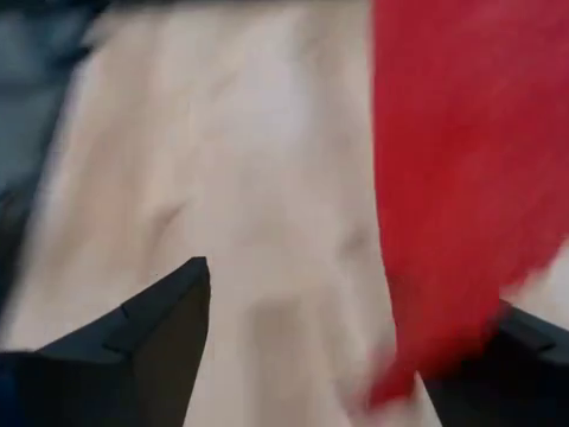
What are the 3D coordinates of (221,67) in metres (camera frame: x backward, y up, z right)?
(-0.479, 0.184, -0.080)

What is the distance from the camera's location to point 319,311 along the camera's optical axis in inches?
11.68

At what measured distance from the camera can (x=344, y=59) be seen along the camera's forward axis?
48.5 cm

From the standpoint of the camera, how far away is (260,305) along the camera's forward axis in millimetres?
300

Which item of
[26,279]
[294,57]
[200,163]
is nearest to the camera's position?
[26,279]

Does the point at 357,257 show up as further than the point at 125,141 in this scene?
No

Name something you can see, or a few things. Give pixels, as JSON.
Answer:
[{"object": "red strip", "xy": [485, 154]}]

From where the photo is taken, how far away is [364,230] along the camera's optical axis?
0.339m

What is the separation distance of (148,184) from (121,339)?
0.333 metres

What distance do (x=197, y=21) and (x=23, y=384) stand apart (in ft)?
1.948

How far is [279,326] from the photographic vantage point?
0.290 metres

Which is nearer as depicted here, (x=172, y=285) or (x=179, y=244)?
(x=172, y=285)

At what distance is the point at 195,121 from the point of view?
1.388 ft

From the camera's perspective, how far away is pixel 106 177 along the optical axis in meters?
0.377

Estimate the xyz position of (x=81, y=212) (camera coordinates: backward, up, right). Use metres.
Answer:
(-0.352, 0.001, -0.190)

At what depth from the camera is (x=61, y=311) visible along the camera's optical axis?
11.71 inches

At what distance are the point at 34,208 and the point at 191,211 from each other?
15.2cm

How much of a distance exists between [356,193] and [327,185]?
2.8 cm
